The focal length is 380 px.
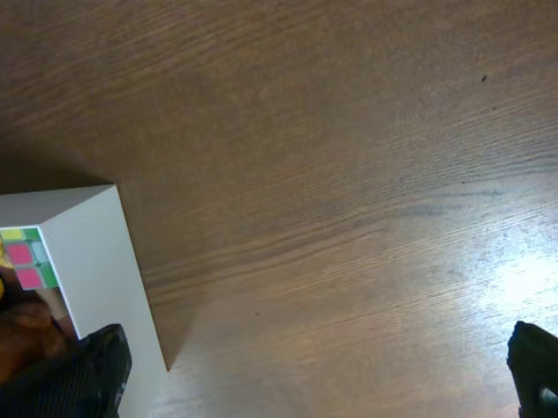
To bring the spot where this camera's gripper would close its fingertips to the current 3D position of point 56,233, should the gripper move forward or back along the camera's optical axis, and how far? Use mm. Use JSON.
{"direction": "forward", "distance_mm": 149}

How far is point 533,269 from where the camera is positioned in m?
0.306

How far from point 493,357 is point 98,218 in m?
0.361

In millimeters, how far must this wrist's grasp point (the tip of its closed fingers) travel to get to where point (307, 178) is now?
214

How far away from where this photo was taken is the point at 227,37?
0.897ft

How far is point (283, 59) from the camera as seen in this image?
10.79 inches

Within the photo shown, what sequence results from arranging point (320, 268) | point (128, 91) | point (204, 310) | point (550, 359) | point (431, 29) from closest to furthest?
point (550, 359) → point (431, 29) → point (128, 91) → point (320, 268) → point (204, 310)

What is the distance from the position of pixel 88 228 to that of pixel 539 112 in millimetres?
340

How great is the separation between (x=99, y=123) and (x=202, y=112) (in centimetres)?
8.2

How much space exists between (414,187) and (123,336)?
0.249m

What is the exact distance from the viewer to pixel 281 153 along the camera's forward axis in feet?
0.970

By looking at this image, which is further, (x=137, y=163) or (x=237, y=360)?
(x=237, y=360)

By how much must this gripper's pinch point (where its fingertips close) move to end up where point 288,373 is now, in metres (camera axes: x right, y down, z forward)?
(0.002, 0.123, 0.266)

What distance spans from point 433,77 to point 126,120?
0.234 meters

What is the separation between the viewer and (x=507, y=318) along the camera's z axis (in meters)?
0.323

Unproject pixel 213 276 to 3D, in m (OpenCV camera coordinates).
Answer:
(-0.057, 0.059, 0.335)

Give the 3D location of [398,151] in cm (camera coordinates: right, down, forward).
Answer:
(9.3, -4.5, 28.6)

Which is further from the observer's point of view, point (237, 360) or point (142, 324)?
point (237, 360)

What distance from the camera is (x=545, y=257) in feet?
0.989

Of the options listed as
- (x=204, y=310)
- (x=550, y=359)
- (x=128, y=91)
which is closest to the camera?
(x=550, y=359)

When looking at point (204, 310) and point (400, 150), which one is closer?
point (400, 150)

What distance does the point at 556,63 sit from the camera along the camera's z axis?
255 millimetres

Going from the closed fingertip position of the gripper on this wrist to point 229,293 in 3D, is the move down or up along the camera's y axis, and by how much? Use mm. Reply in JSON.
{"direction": "down", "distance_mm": 40}

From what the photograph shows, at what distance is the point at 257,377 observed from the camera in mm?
365

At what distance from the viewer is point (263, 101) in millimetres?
285

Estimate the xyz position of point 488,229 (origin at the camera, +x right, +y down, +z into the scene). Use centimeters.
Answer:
(17.4, 1.7, 29.9)

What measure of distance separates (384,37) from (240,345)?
288 millimetres
